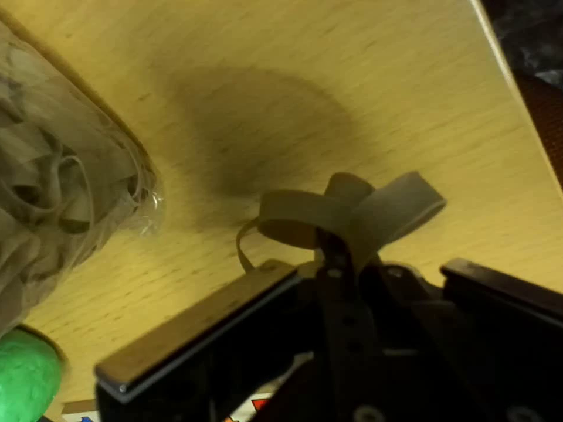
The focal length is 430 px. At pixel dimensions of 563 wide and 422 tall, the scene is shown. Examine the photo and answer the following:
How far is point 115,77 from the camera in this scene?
0.199 metres

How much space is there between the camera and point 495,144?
195 millimetres

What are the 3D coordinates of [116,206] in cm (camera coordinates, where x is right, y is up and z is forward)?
(-7.3, 0.2, 19.0)

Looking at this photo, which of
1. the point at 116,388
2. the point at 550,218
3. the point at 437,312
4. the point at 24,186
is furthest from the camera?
the point at 550,218

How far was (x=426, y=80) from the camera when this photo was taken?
183mm

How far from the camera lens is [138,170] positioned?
0.210m

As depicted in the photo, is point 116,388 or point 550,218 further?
point 550,218

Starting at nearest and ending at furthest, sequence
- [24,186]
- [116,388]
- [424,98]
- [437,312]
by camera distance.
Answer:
[116,388], [437,312], [24,186], [424,98]

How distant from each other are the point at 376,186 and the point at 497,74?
7.0 cm

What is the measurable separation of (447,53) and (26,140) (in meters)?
0.161

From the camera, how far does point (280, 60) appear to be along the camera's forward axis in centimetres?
18.5

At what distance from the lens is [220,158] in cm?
21.6

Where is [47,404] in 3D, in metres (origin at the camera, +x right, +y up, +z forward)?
(-0.179, -0.148, 0.325)

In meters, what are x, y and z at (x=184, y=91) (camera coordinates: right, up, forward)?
(-0.045, 0.055, 0.198)

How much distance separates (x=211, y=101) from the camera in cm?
20.0

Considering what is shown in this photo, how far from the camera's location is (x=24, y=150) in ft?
0.458

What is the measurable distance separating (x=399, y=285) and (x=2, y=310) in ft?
0.425

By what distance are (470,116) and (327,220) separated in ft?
0.294

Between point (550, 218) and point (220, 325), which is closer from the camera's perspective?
point (220, 325)

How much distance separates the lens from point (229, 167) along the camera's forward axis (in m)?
0.219

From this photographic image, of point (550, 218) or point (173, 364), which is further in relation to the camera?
point (550, 218)

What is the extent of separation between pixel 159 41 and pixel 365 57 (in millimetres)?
89

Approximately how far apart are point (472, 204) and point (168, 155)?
0.154 m
